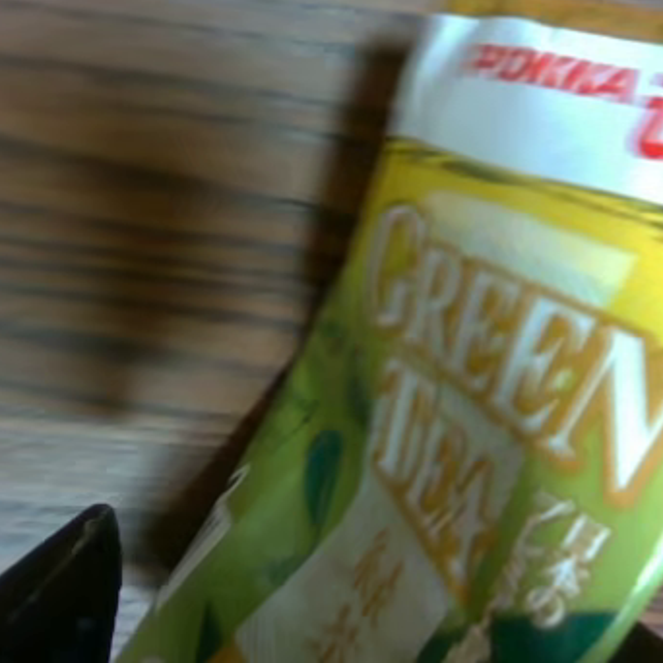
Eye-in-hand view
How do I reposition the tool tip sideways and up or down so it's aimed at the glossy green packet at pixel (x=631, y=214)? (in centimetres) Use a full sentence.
To face the glossy green packet at pixel (x=631, y=214) head-on, the hand should translate 3.5 centimeters to the right and 5.4 centimeters up.
